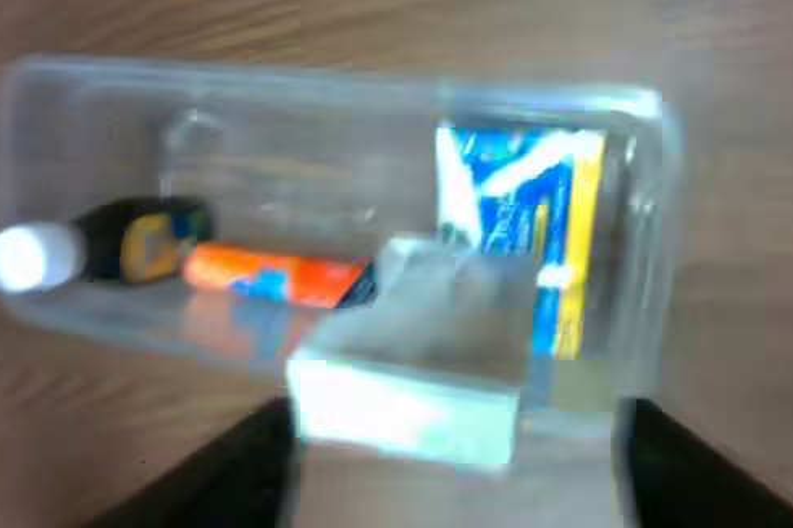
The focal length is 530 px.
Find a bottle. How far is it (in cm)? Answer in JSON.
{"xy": [123, 246], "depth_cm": 28.0}
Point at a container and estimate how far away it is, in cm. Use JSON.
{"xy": [296, 146], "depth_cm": 33.1}
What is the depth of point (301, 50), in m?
0.325
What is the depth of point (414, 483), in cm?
33.4
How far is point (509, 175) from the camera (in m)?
0.252
